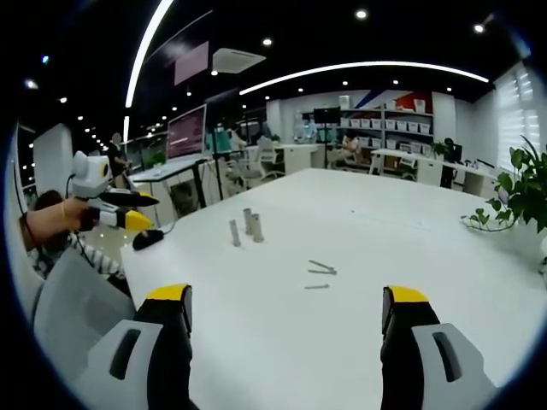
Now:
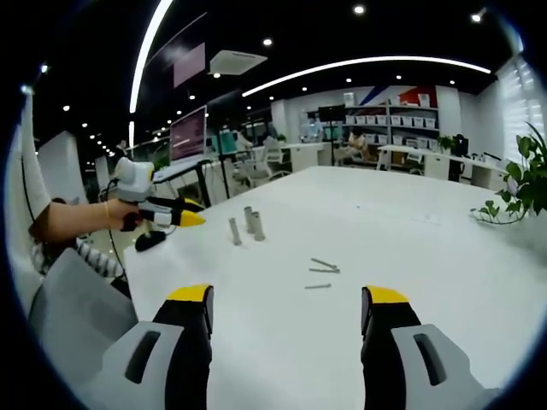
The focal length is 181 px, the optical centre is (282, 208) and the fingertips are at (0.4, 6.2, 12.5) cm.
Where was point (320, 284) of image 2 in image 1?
[319, 285]
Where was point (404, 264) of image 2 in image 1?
[397, 267]
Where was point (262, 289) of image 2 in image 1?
[263, 289]
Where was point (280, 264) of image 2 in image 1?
[279, 265]
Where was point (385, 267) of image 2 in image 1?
[379, 270]
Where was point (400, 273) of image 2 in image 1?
[393, 275]
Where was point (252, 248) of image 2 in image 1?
[251, 250]
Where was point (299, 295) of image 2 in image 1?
[297, 295]
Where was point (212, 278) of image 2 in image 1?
[209, 277]
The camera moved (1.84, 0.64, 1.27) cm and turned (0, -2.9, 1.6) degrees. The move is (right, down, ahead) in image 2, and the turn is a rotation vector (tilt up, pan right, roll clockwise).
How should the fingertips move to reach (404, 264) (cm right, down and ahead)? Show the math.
In image 1: (397, 267)
Lens distortion: too large to triangulate
Estimated depth: about 26.4 cm
Right of the camera: about 22.3 cm
Down from the camera: about 10.1 cm
From the fingertips = (right, down, depth) - fingertips = (22.3, 10.1, 26.4) - (0.4, 6.2, 12.5) = (21.9, 3.9, 13.9) cm
Would closing now pinch that exact spot? no
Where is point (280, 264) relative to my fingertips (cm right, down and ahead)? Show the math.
In image 1: (279, 265)
Lens distortion: too large to triangulate
Estimated depth: about 32.4 cm
Right of the camera: about -0.3 cm
Down from the camera: about 10.2 cm
From the fingertips = (right, down, depth) - fingertips = (-0.3, 10.2, 32.4) - (0.4, 6.2, 12.5) = (-0.7, 4.0, 19.9) cm
Would closing now pinch that exact spot? no
